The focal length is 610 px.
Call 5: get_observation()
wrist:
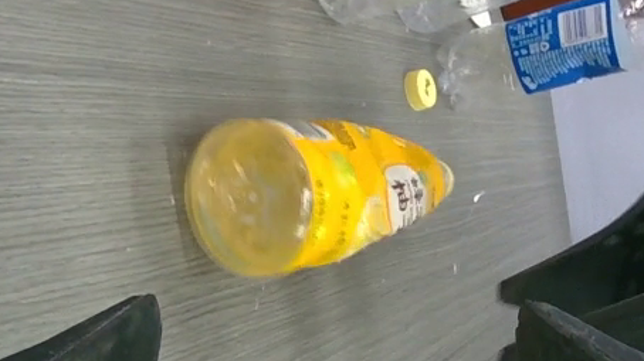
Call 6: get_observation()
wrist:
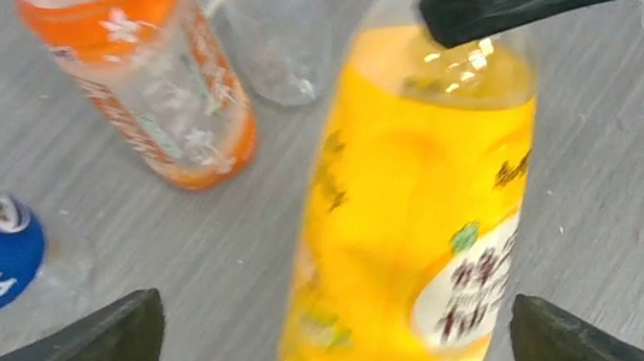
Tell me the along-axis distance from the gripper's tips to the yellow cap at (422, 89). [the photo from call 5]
0.299 meters
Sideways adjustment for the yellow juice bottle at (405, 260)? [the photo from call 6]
right by 0.019 meters
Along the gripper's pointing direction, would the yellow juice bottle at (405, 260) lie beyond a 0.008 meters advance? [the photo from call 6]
yes
